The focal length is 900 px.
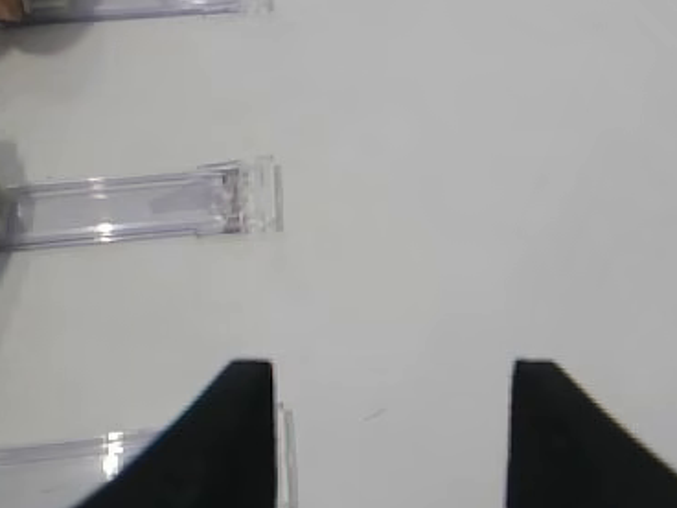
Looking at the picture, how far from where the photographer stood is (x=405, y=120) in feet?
1.389

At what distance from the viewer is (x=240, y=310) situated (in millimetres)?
359

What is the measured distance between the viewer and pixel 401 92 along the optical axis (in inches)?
17.17

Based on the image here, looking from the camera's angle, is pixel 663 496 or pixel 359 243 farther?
pixel 359 243

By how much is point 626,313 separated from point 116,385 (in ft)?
0.653

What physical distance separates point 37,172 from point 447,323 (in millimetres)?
193

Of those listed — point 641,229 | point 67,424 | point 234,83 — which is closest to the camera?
point 67,424

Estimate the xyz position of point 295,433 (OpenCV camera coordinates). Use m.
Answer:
(-0.015, 0.064, 0.323)

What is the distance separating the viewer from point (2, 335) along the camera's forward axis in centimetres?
35.3

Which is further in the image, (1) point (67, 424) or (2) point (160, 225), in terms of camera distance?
(2) point (160, 225)

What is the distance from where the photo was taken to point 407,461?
316 mm

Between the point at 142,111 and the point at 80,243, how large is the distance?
3.16 inches

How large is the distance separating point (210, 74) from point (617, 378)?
241 mm

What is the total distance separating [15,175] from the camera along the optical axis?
0.403 meters

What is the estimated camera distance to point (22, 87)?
436 millimetres

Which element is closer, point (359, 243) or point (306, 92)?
point (359, 243)

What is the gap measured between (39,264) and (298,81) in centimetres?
15.1

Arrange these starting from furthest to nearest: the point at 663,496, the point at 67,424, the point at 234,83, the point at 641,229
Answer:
1. the point at 234,83
2. the point at 641,229
3. the point at 67,424
4. the point at 663,496

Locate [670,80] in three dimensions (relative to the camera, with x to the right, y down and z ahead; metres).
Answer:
(0.166, -0.087, 0.438)

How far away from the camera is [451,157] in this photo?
0.409 meters

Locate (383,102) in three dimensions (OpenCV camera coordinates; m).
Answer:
(0.022, -0.073, 0.432)

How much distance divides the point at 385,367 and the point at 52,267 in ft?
0.464

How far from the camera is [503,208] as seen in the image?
1.277 feet
